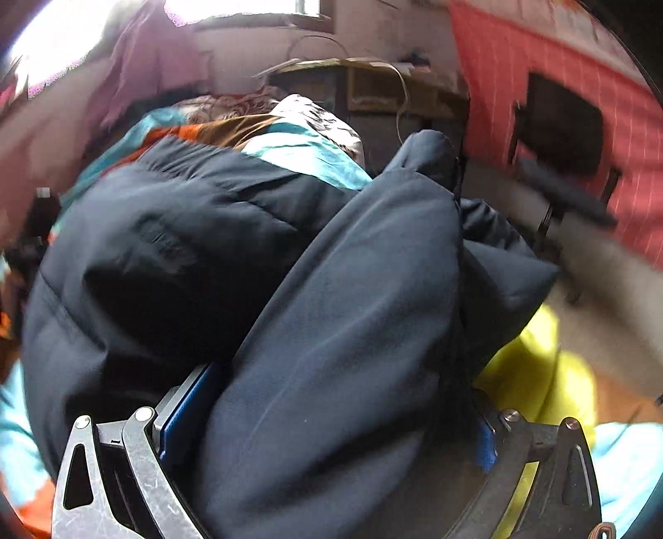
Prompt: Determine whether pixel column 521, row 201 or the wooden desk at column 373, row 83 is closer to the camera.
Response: wooden desk at column 373, row 83

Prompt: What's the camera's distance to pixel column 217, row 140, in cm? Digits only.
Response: 36.5

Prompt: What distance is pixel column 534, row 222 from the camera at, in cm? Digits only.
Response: 104.3

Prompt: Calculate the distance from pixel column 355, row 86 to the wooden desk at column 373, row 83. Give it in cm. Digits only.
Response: 7.4

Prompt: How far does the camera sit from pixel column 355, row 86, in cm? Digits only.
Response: 54.1

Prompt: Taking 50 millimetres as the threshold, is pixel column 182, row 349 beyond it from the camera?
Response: yes

